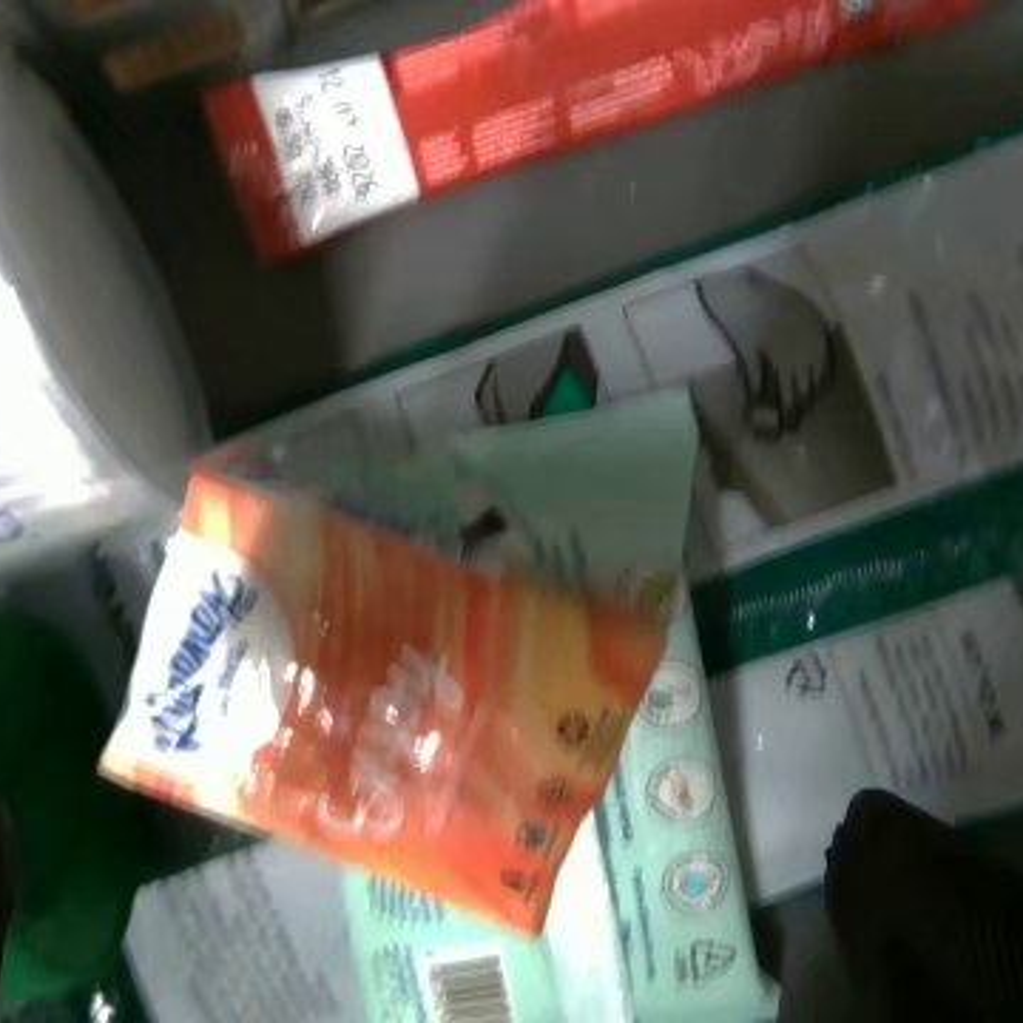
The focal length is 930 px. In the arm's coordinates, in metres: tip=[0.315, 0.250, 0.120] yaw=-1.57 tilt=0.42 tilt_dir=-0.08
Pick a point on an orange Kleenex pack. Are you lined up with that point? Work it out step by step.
Orange Kleenex pack: at (382, 706)
Where the gripper would land: (398, 735)
Gap right in the image ≈ -0.002 m
Gap up in the image ≈ 0.004 m
Image right, in the arm's axes = (cos(yaw), sin(yaw)) = (cos(-1.57), sin(-1.57)) = (0.001, -1.000)
Image up, in the arm's axes = (-sin(yaw), cos(yaw)) = (1.000, 0.001)
Move = gap right * image right + gap up * image up = -0.002 * (0.001, -1.000) + 0.004 * (1.000, 0.001) = (0.004, 0.002) m
Goal = tip + move = (0.315, 0.250) + (0.004, 0.002) = (0.319, 0.252) m
Length of the move = sqrt(0.004^2 + 0.002^2) = 0.004 m
Lined up (within 0.02 m)? 0.004 < 0.02, so yes
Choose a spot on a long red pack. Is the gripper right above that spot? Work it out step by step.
Long red pack: at (348, 137)
Where the gripper would land: (398, 735)
Gap right in the image ≈ -0.010 m
Gap up in the image ≈ 0.103 m
Image right, in the arm's axes = (cos(yaw), sin(yaw)) = (cos(-1.57), sin(-1.57)) = (0.001, -1.000)
Image up, in the arm's axes = (-sin(yaw), cos(yaw)) = (1.000, 0.001)
Move = gap right * image right + gap up * image up = -0.010 * (0.001, -1.000) + 0.103 * (1.000, 0.001) = (0.103, 0.010) m
Goal = tip + move = (0.315, 0.250) + (0.103, 0.010) = (0.418, 0.260) m
Length of the move = sqrt(0.103^2 + 0.010^2) = 0.103 m
Lined up (within 0.02 m)? 0.103 >= 0.02, so no
